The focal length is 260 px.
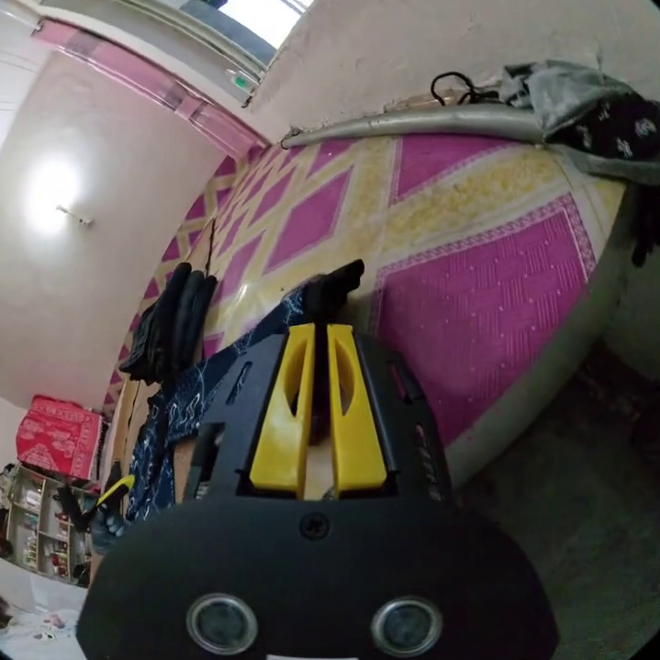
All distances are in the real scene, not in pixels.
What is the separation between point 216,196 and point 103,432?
134.67 inches

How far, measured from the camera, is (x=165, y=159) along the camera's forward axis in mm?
1504

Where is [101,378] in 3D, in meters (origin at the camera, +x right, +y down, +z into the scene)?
(-2.831, 0.616, 2.422)

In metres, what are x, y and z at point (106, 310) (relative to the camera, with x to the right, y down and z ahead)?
(-2.254, -0.189, 2.029)

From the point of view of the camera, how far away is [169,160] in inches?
59.82

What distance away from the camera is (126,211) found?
161.1 centimetres

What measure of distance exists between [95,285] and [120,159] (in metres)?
1.206

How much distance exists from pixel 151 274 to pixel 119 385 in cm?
167.9

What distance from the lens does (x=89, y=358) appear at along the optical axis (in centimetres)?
223.1

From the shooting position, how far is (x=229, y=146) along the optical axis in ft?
4.358

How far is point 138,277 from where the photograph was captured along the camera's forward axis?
197.7 centimetres

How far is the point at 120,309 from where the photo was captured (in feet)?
6.821

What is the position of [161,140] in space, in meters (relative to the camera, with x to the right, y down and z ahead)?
(-1.282, -1.445, 1.402)

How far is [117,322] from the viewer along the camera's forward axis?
213.4cm

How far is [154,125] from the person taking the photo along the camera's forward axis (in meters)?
1.306
